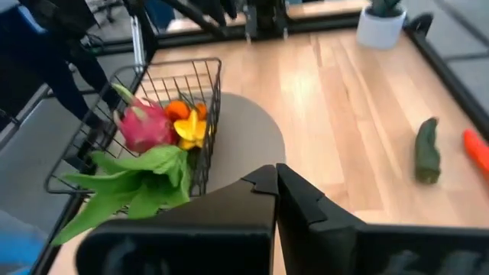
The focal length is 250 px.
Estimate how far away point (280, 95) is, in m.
0.564
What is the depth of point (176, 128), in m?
0.451
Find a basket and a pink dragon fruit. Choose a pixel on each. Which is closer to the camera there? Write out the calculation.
Basket: pixel (186, 79), depth: about 64.9 cm
Pink dragon fruit: pixel (147, 129), depth: about 42.8 cm
Compare the depths: 42.8 < 64.9
Closer to the camera: pink dragon fruit
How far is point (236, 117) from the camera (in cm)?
53.7
